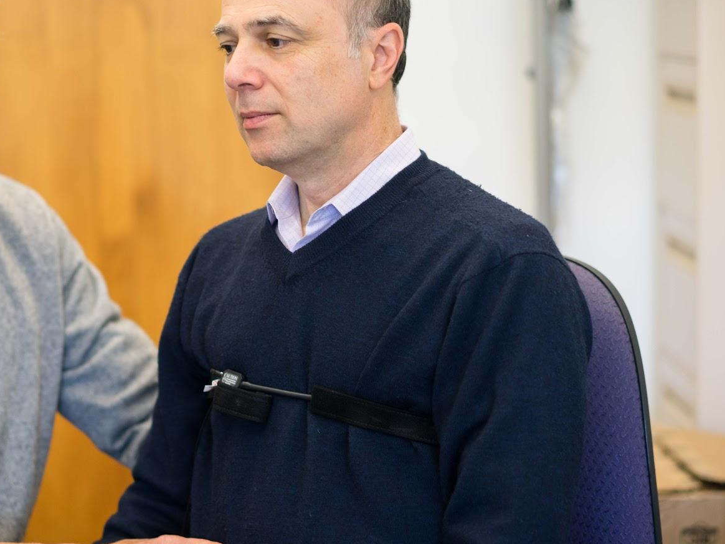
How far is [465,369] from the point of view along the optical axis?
1228 mm

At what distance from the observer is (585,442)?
1340 mm

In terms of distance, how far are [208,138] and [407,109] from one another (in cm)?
48

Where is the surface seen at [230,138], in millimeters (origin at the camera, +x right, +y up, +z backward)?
(-317, 320, -2906)

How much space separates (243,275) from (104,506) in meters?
1.71

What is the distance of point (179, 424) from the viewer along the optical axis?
4.97 feet

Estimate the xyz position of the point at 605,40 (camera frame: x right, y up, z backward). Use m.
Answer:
(0.57, 0.54, -2.90)

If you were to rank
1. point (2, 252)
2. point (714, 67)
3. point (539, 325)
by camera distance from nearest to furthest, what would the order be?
point (539, 325) → point (2, 252) → point (714, 67)

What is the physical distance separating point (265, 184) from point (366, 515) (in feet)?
5.72

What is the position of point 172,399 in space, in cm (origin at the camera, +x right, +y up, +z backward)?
(-24, -16, -152)

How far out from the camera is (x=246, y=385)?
1.36 metres

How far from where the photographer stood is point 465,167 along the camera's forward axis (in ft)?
9.59

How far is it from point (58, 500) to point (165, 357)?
1568mm

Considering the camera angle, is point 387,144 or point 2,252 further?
point 2,252

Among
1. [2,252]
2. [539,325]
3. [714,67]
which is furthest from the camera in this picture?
[714,67]

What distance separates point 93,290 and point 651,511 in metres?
0.88

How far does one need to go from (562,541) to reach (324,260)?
386mm

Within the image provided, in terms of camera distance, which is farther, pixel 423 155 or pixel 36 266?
pixel 36 266

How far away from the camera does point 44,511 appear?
2.95 metres

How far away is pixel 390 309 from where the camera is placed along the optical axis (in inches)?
50.4

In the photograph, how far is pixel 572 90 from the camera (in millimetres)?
2904

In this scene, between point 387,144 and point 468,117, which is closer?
point 387,144

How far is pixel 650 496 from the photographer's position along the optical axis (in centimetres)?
131
